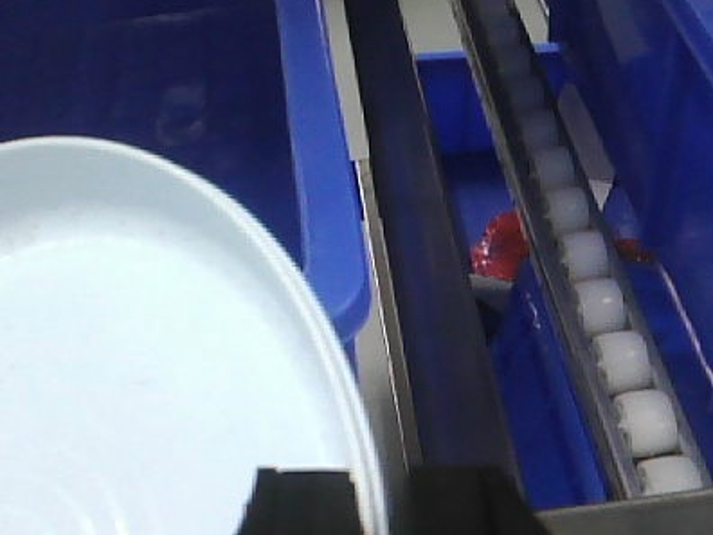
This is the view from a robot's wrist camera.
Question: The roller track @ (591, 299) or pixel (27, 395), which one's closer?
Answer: Pixel (27, 395)

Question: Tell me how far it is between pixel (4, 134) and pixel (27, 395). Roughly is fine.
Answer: 482 mm

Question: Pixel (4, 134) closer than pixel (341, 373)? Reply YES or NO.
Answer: NO

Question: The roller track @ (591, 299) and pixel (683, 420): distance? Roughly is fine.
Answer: 80 mm

